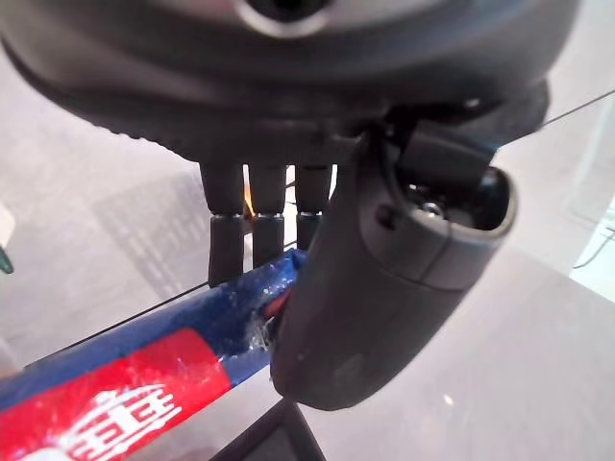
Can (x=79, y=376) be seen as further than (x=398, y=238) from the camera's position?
Yes

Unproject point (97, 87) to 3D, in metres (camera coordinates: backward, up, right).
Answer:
(-0.047, 0.026, -0.035)

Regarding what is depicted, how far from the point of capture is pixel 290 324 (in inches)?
3.27

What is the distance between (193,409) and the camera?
0.10 m

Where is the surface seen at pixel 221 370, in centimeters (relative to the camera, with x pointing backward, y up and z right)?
(-10.2, -4.5, -3.0)

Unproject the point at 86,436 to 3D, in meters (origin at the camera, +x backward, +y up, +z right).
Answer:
(-0.083, -0.056, -0.064)

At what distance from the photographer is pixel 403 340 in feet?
0.21

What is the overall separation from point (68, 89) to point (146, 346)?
0.08m

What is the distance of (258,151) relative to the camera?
0.07m

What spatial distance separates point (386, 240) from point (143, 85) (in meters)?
0.05

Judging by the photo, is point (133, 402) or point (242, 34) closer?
point (242, 34)

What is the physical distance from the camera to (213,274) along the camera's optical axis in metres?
0.14

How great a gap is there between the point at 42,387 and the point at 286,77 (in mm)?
108

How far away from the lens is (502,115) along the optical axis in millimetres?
49

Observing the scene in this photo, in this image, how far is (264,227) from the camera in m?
0.15

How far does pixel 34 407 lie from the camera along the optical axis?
0.263 feet

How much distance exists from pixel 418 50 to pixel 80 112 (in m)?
0.06

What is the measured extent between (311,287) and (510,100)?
53 mm

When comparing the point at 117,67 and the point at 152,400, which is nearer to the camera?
the point at 117,67

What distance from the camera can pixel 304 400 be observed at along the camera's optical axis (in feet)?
0.29
